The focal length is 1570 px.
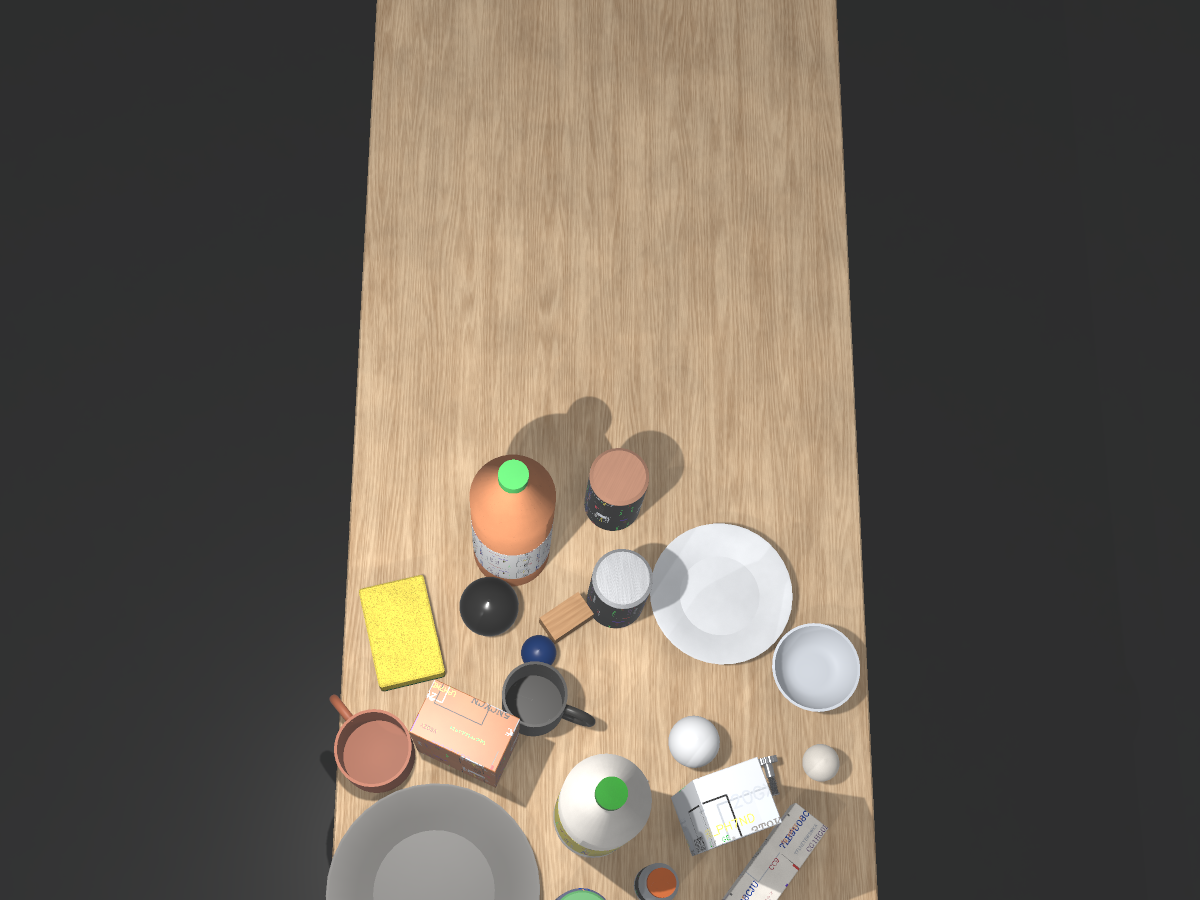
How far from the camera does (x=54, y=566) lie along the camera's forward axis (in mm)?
2687

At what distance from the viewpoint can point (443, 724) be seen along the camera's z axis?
158.1cm

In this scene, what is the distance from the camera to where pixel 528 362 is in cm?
188.7

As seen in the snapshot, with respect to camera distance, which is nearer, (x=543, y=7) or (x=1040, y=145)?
(x=543, y=7)

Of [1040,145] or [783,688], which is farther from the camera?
[1040,145]

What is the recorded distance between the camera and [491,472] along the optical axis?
5.144 feet

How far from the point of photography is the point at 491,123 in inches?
77.85

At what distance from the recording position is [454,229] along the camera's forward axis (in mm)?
1932

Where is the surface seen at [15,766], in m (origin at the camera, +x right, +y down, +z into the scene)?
(-0.962, 0.521, 2.586)

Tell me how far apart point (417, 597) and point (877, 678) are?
119.6 cm

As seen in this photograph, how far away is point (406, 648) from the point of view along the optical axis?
1.742 meters

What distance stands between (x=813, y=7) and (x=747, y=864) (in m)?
1.091

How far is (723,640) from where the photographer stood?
5.887 feet

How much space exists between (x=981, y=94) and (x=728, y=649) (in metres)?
1.684

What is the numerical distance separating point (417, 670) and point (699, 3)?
3.088ft

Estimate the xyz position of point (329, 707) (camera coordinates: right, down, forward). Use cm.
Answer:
(-45.5, 43.3, 264.5)

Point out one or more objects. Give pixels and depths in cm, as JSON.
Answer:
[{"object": "can", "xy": [619, 588], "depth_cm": 168.8}, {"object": "mug", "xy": [540, 699], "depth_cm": 176.6}]

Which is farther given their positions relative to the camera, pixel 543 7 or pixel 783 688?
pixel 543 7
